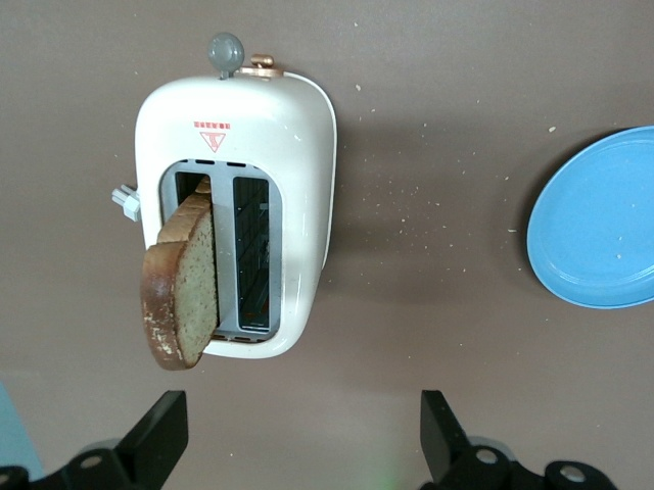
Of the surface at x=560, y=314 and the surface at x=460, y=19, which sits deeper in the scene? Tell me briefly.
That would be the surface at x=560, y=314.
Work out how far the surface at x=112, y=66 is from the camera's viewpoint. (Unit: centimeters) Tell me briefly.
Around 39.6 centimetres.
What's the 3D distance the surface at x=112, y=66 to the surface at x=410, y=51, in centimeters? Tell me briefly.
Close to 29.6 centimetres.
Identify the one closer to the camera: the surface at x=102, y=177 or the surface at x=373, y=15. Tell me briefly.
Closer: the surface at x=373, y=15
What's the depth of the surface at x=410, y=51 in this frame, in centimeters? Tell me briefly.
It's roughly 37.0 centimetres from the lens.
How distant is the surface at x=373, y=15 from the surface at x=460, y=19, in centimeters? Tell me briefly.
Close to 7.9 centimetres.
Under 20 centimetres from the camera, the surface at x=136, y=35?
No
